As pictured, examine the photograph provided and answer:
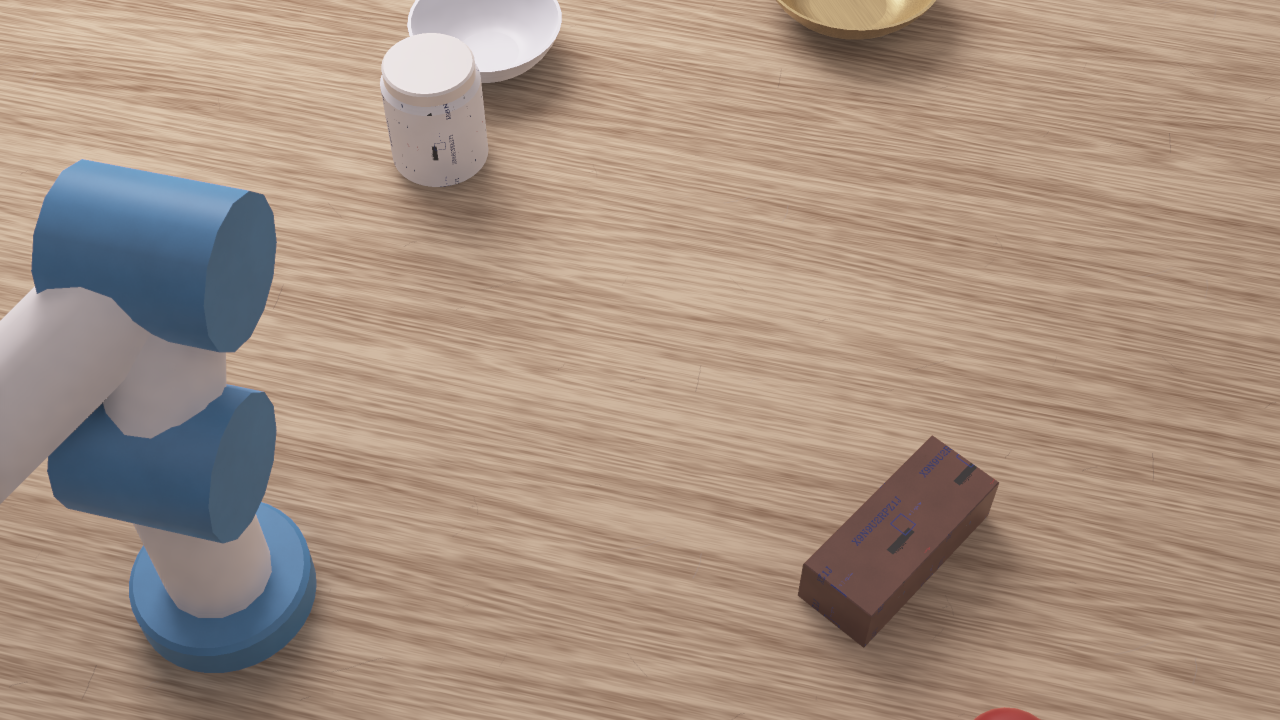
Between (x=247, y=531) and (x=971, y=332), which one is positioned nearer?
(x=247, y=531)

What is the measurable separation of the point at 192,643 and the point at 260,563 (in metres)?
0.071

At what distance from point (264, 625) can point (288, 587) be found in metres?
0.032

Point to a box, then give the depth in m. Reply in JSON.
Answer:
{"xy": [897, 540], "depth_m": 1.115}

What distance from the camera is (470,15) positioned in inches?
59.28

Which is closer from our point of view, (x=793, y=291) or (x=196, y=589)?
(x=196, y=589)

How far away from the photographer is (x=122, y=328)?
89.6 cm

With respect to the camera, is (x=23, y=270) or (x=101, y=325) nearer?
(x=101, y=325)

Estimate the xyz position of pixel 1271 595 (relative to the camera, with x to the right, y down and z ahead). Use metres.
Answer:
(0.463, 0.173, 1.143)

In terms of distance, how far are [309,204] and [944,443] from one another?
0.587 m

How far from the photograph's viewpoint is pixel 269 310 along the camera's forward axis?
1302 millimetres

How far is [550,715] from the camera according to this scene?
42.74 inches

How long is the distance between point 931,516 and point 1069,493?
13.7cm

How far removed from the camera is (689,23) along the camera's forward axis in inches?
59.73

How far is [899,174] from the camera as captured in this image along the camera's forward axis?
139.7 centimetres

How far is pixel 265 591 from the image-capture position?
3.622 feet

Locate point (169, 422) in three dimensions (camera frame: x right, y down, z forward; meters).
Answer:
(-0.283, 0.038, 0.939)

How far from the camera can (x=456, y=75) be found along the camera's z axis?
1310mm
